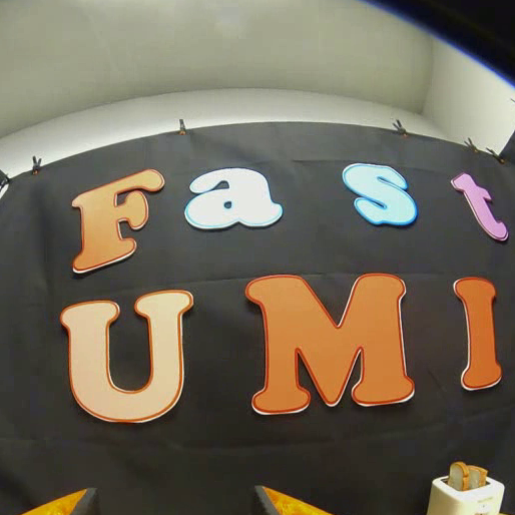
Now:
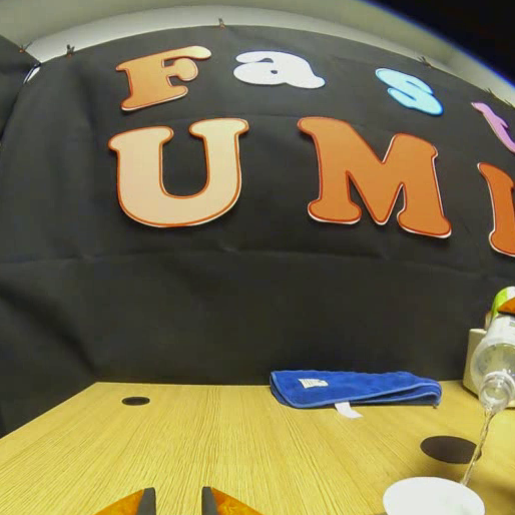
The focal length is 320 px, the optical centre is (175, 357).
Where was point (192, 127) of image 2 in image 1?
[138, 303]
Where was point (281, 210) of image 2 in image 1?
[225, 403]
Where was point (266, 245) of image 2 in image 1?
[209, 437]
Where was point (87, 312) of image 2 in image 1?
[47, 486]
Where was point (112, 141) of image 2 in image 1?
[64, 315]
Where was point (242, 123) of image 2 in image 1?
[187, 297]
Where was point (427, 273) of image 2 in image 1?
[385, 440]
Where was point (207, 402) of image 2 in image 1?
out of view
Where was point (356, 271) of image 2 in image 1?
[303, 454]
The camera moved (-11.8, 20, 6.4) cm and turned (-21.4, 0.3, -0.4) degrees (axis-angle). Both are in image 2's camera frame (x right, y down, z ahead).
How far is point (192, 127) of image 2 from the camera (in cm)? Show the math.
Match in image 1: (138, 303)
Lens distortion: too large to triangulate
Depth by eye ≈ 53.4 cm
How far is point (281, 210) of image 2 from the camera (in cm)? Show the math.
Match in image 1: (225, 403)
Lens distortion: too large to triangulate
Depth by eye ≈ 56.9 cm
